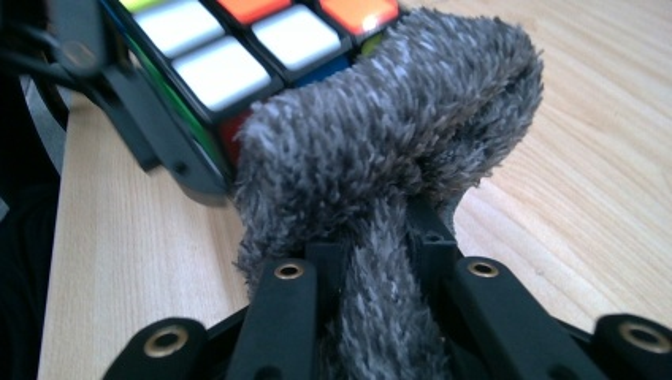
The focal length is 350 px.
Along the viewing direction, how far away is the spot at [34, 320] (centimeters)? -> 23.1cm
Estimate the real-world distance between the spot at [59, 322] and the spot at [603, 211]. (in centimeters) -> 29.7cm
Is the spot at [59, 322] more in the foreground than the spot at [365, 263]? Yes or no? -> no
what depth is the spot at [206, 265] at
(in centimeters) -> 18.2cm
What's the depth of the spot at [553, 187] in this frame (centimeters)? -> 21.4cm
